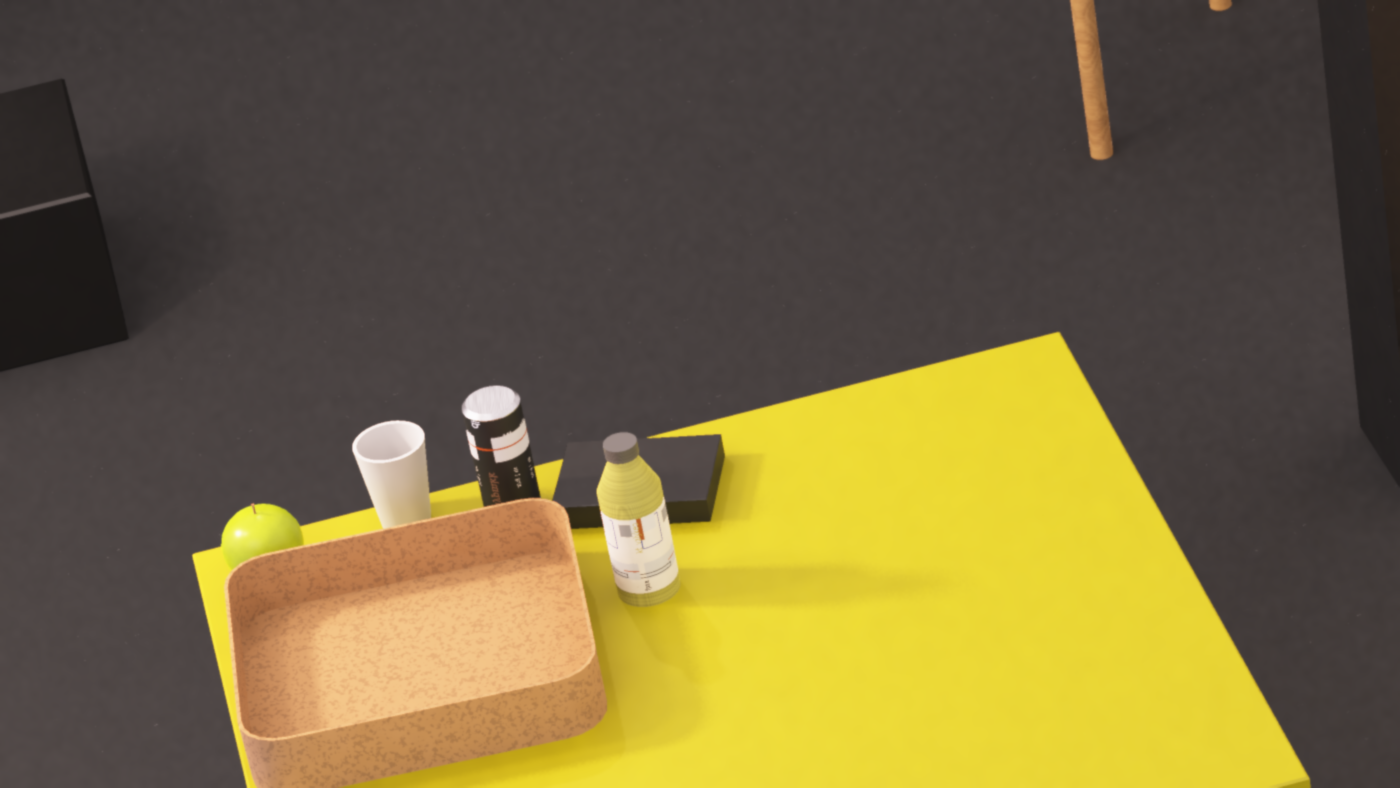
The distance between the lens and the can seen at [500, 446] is 4.30 metres.
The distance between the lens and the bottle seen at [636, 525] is 4.19 metres.
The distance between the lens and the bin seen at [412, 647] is 4.24 metres.
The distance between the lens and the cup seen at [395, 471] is 4.34 metres.
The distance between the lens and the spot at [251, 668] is 4.25 metres.
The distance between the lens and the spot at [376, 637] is 4.26 metres.
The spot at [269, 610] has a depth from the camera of 4.32 metres.
